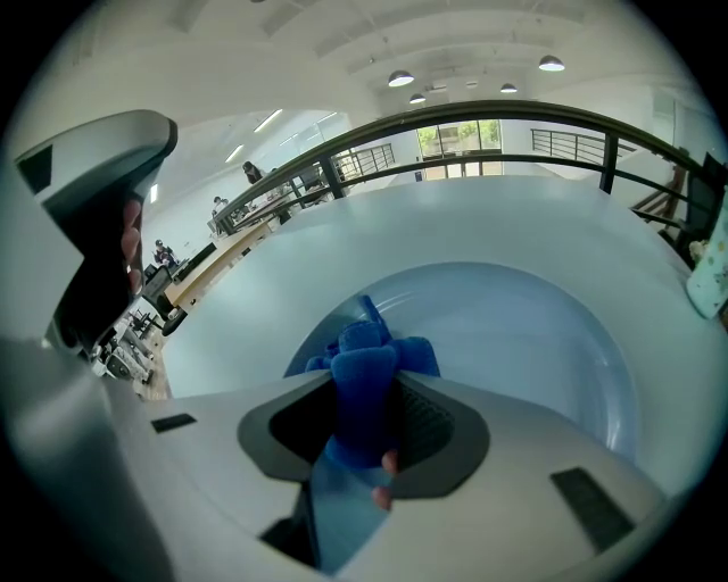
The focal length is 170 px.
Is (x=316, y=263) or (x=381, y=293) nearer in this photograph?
(x=381, y=293)

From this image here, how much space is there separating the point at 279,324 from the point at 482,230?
338mm

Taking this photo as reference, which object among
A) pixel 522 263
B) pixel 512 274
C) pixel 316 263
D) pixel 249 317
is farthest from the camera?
pixel 316 263

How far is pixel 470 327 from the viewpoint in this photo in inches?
5.18

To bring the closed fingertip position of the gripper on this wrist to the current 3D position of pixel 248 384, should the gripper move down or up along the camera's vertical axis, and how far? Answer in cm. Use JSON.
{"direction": "down", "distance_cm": 6.3}

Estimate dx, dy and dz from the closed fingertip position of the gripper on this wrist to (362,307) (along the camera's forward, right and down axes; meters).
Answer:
(0.057, 0.005, -0.030)

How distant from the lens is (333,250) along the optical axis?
329mm

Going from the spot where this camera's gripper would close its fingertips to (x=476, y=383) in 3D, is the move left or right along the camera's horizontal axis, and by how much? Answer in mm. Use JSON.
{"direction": "right", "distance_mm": 89}

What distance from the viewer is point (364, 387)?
3.31 inches

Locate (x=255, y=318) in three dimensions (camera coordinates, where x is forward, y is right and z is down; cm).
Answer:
(24.4, -17.4, 5.6)

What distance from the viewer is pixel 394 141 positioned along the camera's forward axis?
205.72 inches

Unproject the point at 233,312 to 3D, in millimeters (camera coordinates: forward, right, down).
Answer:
(283, -253, 55)

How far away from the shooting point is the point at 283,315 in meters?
0.229

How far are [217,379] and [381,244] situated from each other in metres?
0.325

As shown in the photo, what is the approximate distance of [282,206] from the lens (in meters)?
1.102

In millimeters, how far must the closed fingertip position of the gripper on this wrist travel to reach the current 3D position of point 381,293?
78

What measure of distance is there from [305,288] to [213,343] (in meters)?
0.199

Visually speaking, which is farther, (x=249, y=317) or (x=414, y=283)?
(x=249, y=317)

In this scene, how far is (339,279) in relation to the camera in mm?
252

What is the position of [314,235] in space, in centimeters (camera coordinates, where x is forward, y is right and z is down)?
(43.1, -13.0, -12.6)

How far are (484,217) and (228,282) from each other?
63.6 centimetres

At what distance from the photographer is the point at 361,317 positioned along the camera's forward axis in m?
0.162

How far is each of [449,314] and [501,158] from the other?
2.752 feet

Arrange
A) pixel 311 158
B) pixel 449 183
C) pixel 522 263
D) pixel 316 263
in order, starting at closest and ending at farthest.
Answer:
1. pixel 522 263
2. pixel 316 263
3. pixel 449 183
4. pixel 311 158

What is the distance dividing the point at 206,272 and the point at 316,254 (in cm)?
89.1

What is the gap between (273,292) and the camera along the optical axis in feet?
0.931

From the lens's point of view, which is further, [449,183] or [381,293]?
[449,183]
